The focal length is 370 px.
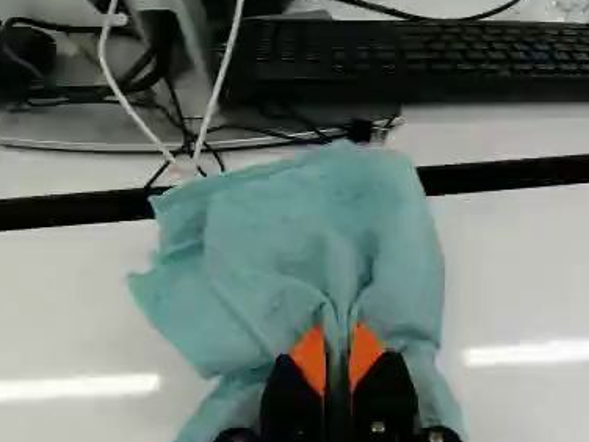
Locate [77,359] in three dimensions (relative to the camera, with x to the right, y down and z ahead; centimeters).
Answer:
(-12.2, 7.9, 21.5)

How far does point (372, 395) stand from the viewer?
121 mm

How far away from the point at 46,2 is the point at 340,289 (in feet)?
1.31

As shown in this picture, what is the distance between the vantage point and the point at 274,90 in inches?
12.59

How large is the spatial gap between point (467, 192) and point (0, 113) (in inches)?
16.12

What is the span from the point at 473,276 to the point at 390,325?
0.08 metres

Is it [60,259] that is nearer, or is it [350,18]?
[60,259]

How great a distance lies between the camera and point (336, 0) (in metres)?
0.48

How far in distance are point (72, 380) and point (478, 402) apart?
0.22 m

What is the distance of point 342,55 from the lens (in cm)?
33.9

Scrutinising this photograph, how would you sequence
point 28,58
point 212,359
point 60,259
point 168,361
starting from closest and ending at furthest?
1. point 212,359
2. point 168,361
3. point 60,259
4. point 28,58

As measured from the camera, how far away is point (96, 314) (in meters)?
0.23

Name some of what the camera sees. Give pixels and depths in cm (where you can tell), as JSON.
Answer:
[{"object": "towel", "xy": [303, 242]}, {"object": "keyboard", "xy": [476, 57], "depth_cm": 32.9}]

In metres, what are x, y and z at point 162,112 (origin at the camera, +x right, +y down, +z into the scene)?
(-0.104, -0.084, 0.328)

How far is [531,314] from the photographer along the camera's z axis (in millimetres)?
207

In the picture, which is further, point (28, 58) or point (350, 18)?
point (350, 18)

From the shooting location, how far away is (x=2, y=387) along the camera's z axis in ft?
0.68

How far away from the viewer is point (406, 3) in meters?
0.47
